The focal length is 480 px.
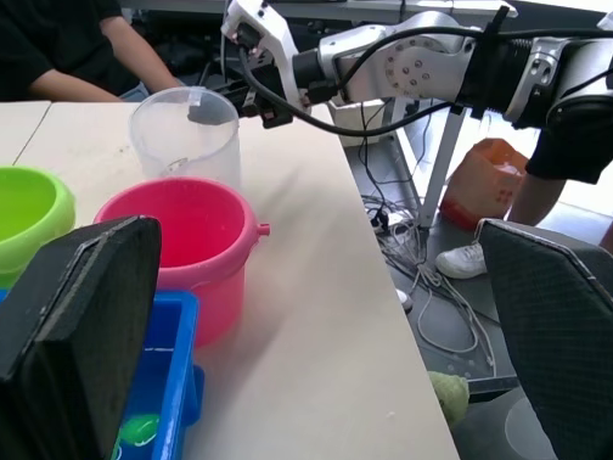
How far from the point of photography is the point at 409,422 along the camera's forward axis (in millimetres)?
313

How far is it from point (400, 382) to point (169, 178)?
8.94 inches

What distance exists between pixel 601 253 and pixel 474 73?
34.5cm

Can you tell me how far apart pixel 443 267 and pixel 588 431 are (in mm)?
1347

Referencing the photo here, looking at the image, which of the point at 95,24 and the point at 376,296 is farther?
the point at 95,24

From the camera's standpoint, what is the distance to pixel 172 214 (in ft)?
1.217

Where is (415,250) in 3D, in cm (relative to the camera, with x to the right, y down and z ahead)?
(32.4, 6.1, 143.9)

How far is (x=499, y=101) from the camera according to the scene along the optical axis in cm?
39.1

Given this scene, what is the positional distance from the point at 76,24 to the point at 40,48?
87 mm

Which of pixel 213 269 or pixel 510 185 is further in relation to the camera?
pixel 510 185

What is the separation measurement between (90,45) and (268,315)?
0.854 m

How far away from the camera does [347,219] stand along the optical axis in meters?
0.492

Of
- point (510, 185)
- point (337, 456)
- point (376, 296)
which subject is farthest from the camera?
point (510, 185)

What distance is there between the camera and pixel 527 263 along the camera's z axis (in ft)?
0.274

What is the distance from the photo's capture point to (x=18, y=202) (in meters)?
0.382

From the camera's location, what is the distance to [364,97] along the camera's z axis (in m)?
0.429

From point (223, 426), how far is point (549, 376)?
26.4 centimetres

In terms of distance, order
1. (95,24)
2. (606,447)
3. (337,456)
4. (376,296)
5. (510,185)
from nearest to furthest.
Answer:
(606,447) → (337,456) → (376,296) → (95,24) → (510,185)

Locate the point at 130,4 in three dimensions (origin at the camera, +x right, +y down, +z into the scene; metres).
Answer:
(-0.372, -0.476, 1.011)

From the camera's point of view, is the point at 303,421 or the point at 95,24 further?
the point at 95,24

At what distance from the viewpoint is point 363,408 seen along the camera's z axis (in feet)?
1.052

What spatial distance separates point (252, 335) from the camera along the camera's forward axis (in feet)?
1.203

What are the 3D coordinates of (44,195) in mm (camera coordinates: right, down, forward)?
(-210, -28, 379)
